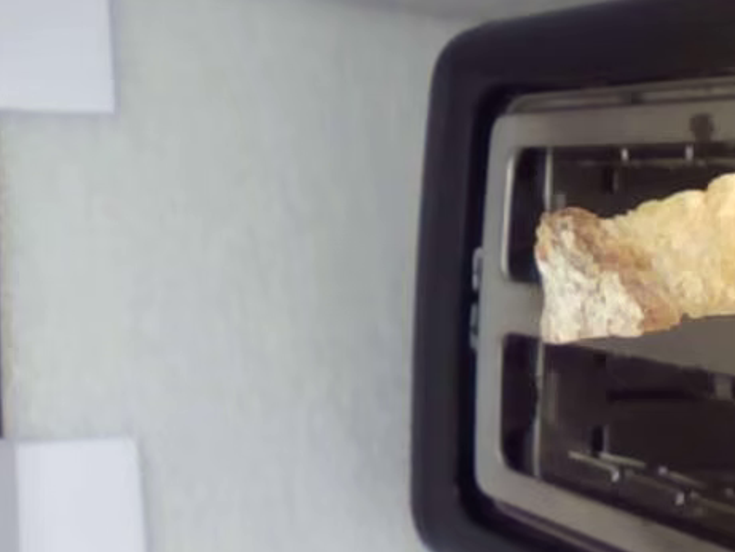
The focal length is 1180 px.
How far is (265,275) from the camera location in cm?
59.8

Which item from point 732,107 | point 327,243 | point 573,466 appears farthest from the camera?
point 327,243

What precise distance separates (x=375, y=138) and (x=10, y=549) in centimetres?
29.5

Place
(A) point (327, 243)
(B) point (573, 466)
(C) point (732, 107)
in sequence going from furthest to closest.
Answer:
(A) point (327, 243) → (B) point (573, 466) → (C) point (732, 107)

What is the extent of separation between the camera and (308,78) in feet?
2.129

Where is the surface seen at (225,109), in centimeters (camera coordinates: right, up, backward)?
(-7.3, 8.7, -61.7)

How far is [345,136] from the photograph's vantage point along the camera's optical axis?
65.0 cm

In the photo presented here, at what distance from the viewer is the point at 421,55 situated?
69.4 cm

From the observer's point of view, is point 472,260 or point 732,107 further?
point 472,260

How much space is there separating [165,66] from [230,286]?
0.120 metres

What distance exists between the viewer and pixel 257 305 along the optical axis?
590 mm

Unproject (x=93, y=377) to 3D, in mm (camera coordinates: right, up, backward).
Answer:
(-123, -46, -537)

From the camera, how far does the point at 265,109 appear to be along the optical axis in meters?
0.629

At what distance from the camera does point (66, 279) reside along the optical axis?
0.545 m

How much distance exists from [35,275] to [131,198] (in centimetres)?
6.3

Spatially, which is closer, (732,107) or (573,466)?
(732,107)

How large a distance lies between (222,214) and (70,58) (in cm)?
10.7

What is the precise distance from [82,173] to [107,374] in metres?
0.098

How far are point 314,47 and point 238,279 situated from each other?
150 millimetres

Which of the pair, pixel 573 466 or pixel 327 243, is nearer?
pixel 573 466

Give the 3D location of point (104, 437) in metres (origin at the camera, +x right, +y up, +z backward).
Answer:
(-0.116, -0.072, -0.530)

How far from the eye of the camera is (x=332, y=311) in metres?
0.610

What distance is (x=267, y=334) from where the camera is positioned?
1.928 feet
